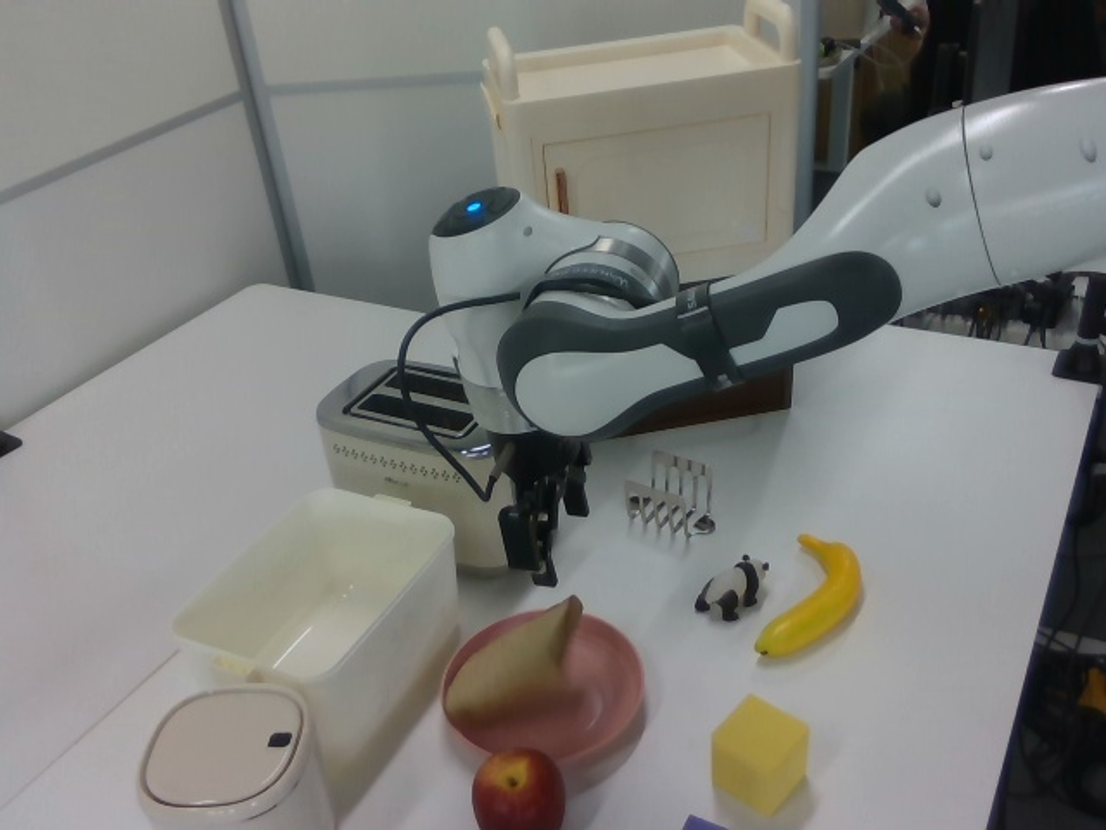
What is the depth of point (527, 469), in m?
0.856
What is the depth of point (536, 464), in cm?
85.2
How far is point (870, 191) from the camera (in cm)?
61.6
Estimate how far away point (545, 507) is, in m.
0.887
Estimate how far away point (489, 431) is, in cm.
85.4
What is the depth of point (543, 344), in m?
0.663
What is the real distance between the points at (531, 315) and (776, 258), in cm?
16.1
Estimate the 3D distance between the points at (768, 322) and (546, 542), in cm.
34.0
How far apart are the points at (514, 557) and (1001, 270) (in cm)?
44.5
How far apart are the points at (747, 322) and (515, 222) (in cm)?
19.3
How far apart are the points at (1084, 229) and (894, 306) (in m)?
0.107
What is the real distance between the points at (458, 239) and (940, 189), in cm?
31.4
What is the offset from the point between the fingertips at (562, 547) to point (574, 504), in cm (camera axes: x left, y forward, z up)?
-1.1, 2.1, 3.8
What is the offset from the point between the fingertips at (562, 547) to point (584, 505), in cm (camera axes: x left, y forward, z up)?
-2.1, 1.8, 3.6
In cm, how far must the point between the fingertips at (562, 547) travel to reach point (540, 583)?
5.5
